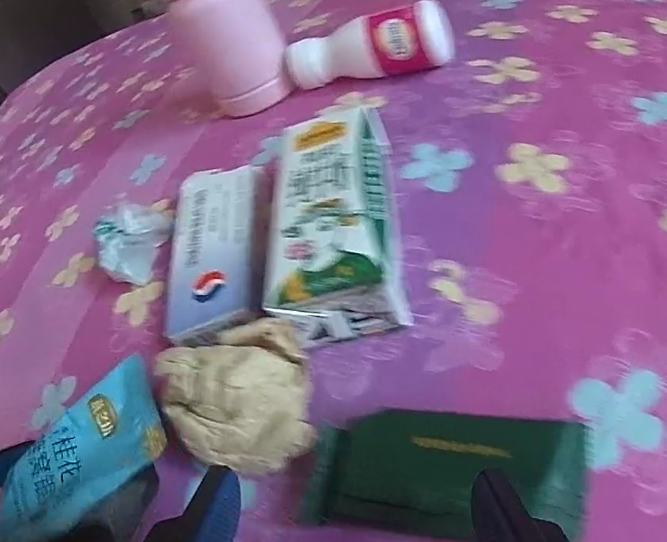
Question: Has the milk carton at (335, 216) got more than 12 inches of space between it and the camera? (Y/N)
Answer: N

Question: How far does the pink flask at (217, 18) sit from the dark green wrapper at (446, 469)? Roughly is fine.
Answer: 12 inches

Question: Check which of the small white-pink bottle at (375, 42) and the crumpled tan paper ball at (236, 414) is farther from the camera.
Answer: the small white-pink bottle

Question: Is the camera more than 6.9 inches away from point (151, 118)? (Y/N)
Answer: Y

